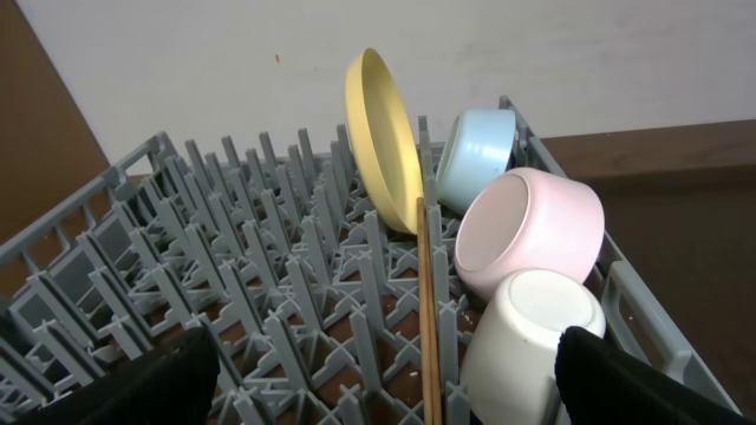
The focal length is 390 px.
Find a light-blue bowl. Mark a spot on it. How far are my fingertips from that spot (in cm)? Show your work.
Where the fingertips would meet: pixel (377, 349), depth ≈ 9.5 cm
Light-blue bowl: pixel (476, 154), depth ≈ 33.7 cm
Ahead = object depth - fingertip depth = 33.7 - 9.5 = 24.2 cm
Right of the fingertips ≈ 8.5 cm
Down from the fingertips ≈ -8.6 cm
Total distance = √(ahead² + right² + down²) = √(24.2² + 8.5² + (-8.6)²) = 27.1 cm
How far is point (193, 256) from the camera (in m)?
0.422
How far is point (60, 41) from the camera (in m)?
0.566
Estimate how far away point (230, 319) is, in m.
0.343
